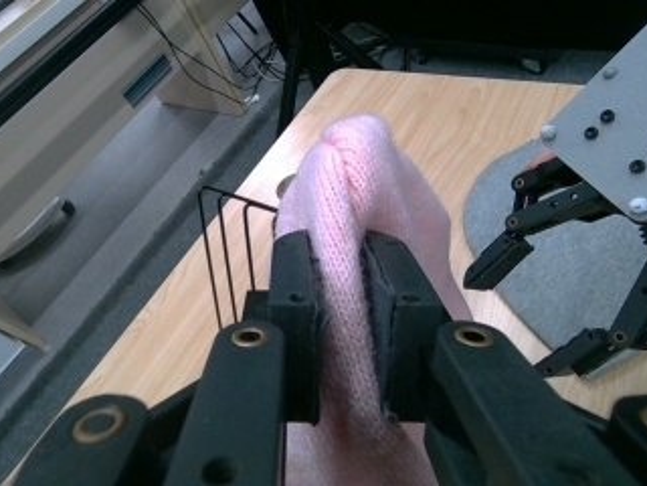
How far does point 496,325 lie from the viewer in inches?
16.10

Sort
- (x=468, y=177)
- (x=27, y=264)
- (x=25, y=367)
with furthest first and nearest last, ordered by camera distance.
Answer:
(x=27, y=264)
(x=25, y=367)
(x=468, y=177)

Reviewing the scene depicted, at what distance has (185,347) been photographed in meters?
0.497

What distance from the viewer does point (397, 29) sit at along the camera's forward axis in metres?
1.573

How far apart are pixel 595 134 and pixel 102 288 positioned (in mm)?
1576

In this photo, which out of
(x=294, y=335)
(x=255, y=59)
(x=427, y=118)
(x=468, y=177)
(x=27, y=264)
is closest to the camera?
(x=294, y=335)

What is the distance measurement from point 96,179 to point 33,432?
1.074 meters

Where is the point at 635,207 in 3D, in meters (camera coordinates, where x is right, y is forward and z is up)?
(0.103, 0.152, 0.012)

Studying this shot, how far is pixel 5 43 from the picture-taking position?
1.050 m

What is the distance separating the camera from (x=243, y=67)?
201.6cm

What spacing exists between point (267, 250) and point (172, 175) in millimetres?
1318

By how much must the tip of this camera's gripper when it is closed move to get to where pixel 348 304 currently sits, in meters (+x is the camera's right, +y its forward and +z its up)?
(0.004, -0.020, -0.006)

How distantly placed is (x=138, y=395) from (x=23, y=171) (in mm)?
1061

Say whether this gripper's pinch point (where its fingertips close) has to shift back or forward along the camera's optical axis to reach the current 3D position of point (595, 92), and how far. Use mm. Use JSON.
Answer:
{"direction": "forward", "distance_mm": 51}

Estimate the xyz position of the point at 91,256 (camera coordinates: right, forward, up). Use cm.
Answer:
(-86.9, 158.1, -4.9)

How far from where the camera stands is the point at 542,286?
0.412 meters

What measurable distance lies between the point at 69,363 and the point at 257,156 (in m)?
0.939

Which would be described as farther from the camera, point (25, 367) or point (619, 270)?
point (25, 367)

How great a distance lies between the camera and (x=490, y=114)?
0.565 meters

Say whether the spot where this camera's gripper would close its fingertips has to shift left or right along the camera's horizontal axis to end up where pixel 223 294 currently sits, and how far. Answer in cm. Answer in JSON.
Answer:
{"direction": "left", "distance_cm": 12.3}

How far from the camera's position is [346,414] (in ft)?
0.305

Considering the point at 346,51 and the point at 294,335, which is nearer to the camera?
the point at 294,335

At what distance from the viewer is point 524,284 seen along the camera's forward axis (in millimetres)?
417

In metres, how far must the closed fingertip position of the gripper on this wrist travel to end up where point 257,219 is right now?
0.478

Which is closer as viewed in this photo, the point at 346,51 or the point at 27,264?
the point at 346,51

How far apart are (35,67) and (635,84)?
1.057 m

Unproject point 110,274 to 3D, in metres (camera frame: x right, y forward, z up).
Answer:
(-0.754, 1.493, -0.111)
